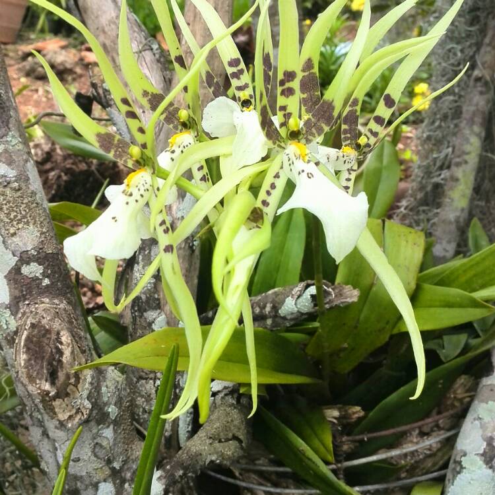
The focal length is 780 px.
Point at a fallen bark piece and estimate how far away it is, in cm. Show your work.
Position in the image: (292, 304)
Endpoints: (200, 321), (358, 291)
Size in the image = √((358 - 200)² + (321 - 291)²) = 161 px
Real size ≈ 10.1 cm
Distance = focal length × real size / size in the image = 780 × 10.1 / 161 = 48.9 cm
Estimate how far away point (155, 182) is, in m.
0.392
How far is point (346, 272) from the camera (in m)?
0.541
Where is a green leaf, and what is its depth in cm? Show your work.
Position in the image: (231, 360)
Endpoints: (76, 368), (310, 364)
Size in the image = √((310 - 76)² + (368 - 364)²) = 234 px
Real size ≈ 14.3 cm
Distance = focal length × real size / size in the image = 780 × 14.3 / 234 = 47.7 cm
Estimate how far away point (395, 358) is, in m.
0.551
